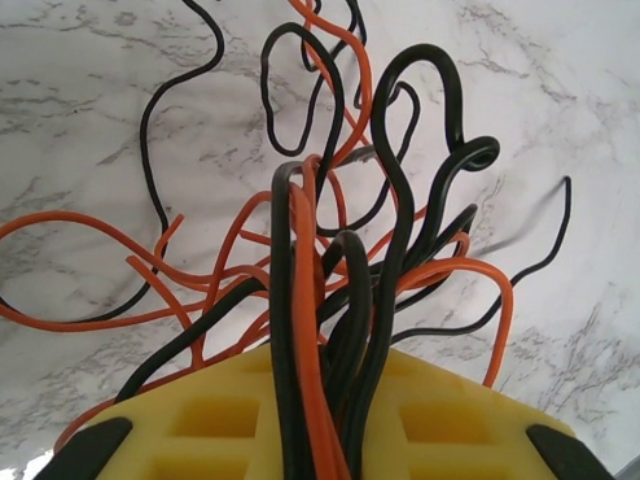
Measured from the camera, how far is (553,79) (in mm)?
242

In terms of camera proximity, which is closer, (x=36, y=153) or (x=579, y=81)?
(x=36, y=153)

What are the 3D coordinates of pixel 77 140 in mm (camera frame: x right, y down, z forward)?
(-65, -26, 133)

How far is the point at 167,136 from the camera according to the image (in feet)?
0.477

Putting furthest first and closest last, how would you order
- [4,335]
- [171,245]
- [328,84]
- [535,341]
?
[535,341] > [328,84] > [171,245] > [4,335]

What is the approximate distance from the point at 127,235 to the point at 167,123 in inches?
1.34

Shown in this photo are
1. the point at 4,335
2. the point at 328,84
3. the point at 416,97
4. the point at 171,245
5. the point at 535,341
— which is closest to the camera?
the point at 4,335

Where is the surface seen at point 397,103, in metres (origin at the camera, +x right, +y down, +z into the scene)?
(0.029, -0.052, 0.190)

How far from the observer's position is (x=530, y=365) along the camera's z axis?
240 mm

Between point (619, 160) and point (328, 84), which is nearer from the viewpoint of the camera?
point (328, 84)

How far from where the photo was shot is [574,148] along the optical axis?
25.2 centimetres

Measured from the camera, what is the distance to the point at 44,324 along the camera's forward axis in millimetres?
129

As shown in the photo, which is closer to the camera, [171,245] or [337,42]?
[171,245]

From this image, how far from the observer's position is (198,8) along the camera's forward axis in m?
0.148

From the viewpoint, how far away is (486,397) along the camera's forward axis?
0.072 metres

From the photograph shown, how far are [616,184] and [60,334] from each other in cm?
27.6

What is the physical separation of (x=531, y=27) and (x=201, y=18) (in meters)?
0.162

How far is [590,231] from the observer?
26.3cm

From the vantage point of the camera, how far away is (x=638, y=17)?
0.926 feet

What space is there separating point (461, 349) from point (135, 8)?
17.5cm

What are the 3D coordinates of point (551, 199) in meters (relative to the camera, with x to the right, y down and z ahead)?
(0.113, -0.020, 0.244)

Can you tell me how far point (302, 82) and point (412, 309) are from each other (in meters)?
0.095

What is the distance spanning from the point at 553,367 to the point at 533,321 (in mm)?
30
